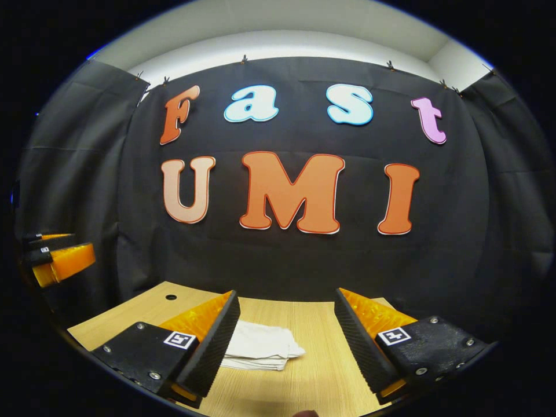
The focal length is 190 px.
distance from camera to the trousers at (x=264, y=347) in millimetres? A rough figure will do. Reply in plain English.
The trousers at (x=264, y=347) has a depth from the camera of 371 mm.
How far do you reckon pixel (x=195, y=151) is from the trousers at (x=264, y=347) in millimetres? A rough figure will do. Reply in plain English.
The segment joining pixel (x=195, y=151) and the trousers at (x=264, y=347) has a length of 832 mm.
Pixel (x=297, y=121) and pixel (x=384, y=302): distance in millimetres? A rough figure will do. Reply in plain English.
The estimated distance from pixel (x=384, y=302) to pixel (x=297, y=121) is 934 mm.
